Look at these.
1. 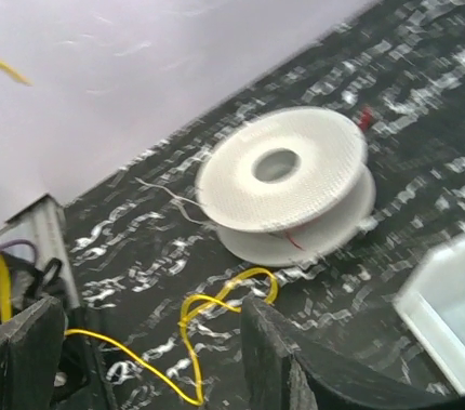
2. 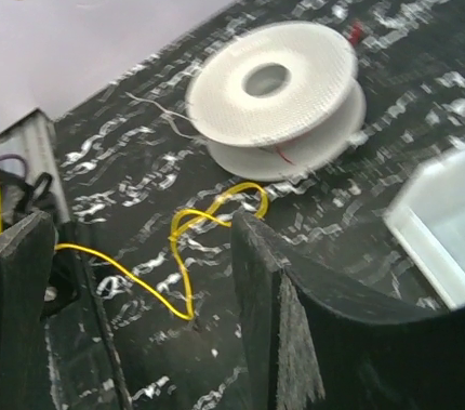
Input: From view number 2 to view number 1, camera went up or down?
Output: up
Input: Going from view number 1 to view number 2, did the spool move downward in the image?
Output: no
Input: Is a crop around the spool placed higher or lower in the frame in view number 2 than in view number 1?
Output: higher
